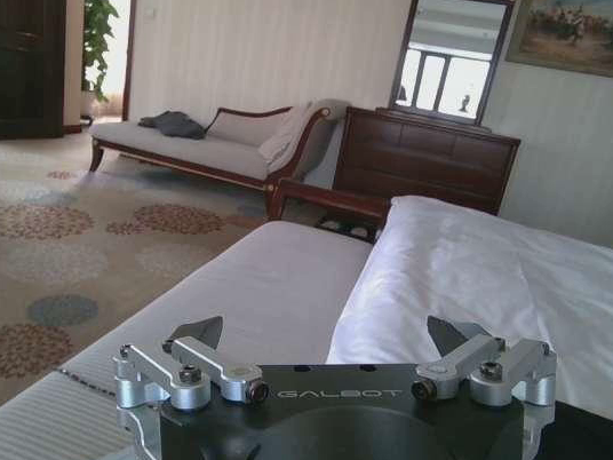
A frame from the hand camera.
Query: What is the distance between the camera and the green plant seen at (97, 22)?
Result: 485.3 centimeters
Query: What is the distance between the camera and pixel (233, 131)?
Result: 373.8 centimeters
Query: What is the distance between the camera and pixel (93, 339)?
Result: 153.7 centimeters
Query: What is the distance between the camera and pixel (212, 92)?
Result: 382.9 centimeters
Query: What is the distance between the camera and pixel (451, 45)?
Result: 323.8 centimeters
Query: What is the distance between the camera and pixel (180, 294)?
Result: 107.6 centimeters
